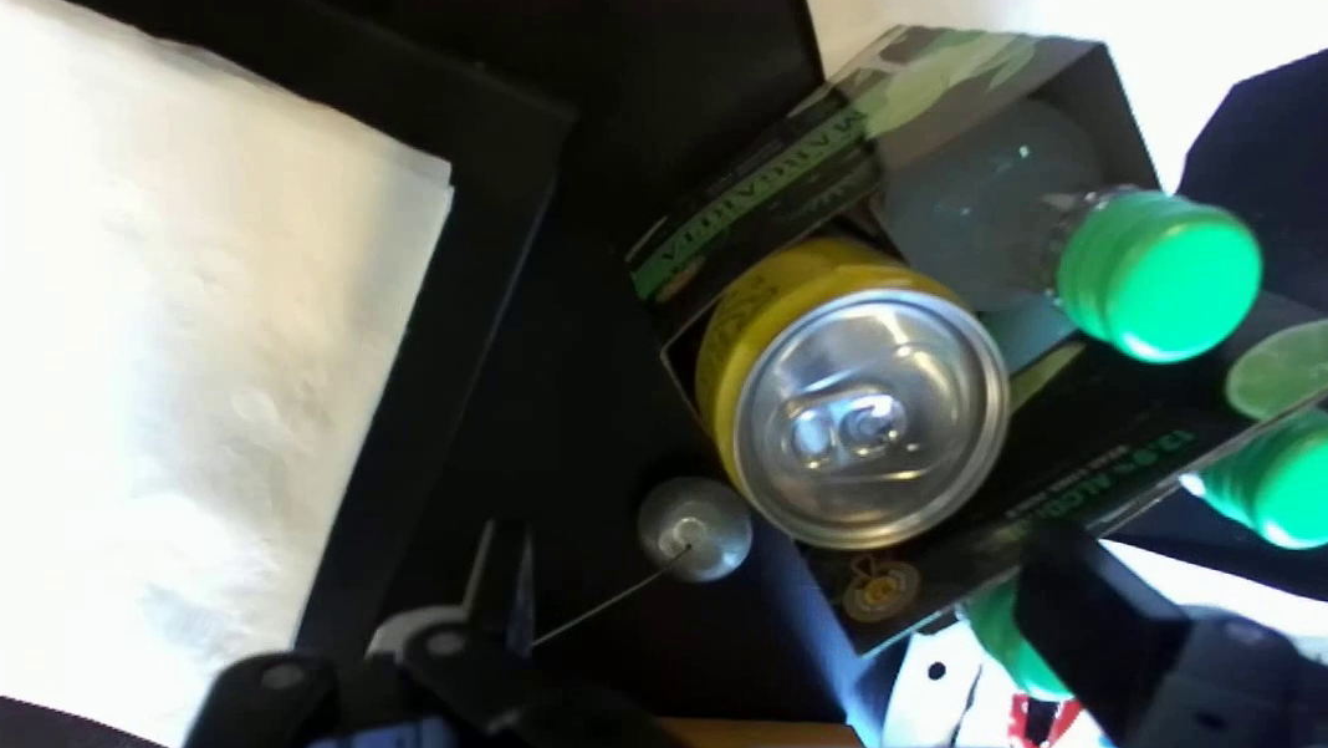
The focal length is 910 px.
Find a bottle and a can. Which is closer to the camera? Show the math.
Bottle: pixel (1007, 218), depth ≈ 20.6 cm
Can: pixel (853, 388), depth ≈ 17.7 cm
Depths: 17.7 < 20.6
Closer to the camera: can
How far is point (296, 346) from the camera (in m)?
0.216
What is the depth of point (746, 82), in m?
0.287
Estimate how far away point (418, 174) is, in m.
0.208
